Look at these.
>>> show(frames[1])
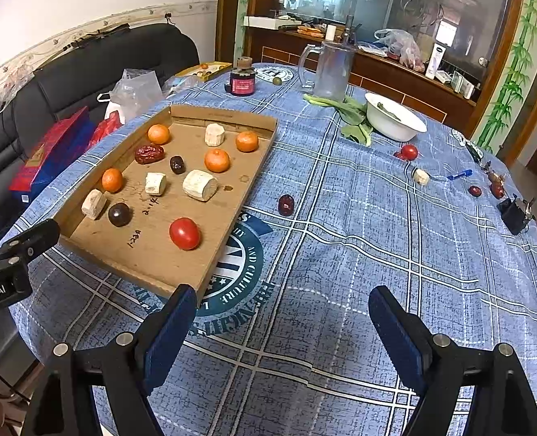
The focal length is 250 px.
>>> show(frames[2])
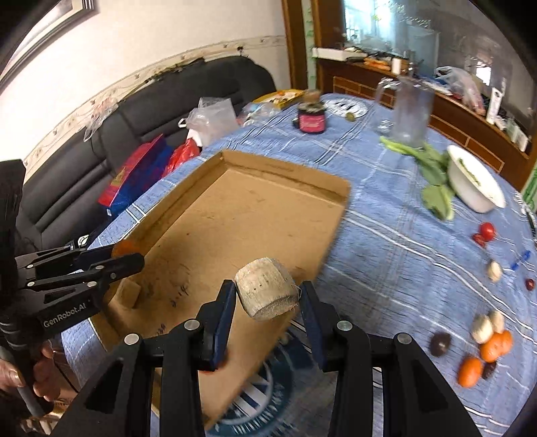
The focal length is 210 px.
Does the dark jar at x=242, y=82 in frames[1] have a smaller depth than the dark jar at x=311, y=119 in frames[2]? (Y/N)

N

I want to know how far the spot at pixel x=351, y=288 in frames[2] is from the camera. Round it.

~19 cm

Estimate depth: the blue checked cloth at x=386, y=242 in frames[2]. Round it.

~21 cm

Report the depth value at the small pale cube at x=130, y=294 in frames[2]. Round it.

~19 cm

